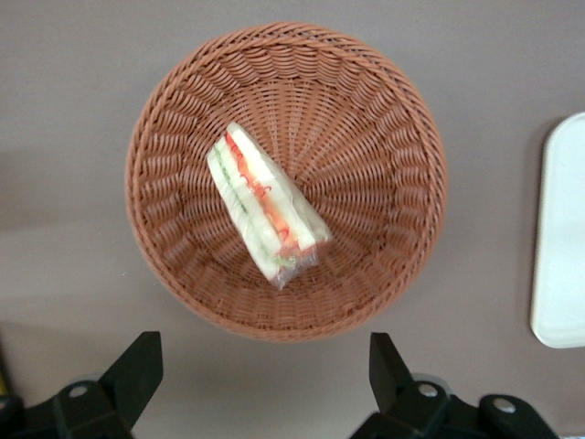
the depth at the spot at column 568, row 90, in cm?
34.7 centimetres, roughly.
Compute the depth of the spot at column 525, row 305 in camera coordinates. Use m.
The camera is 0.410 metres from the spot at column 525, row 305.
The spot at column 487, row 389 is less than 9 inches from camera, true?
No.
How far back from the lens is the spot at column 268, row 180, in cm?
Close to 28.7 centimetres.
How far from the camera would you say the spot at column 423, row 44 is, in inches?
13.2 inches, roughly.
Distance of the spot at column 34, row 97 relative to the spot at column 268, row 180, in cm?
About 26.2 centimetres.
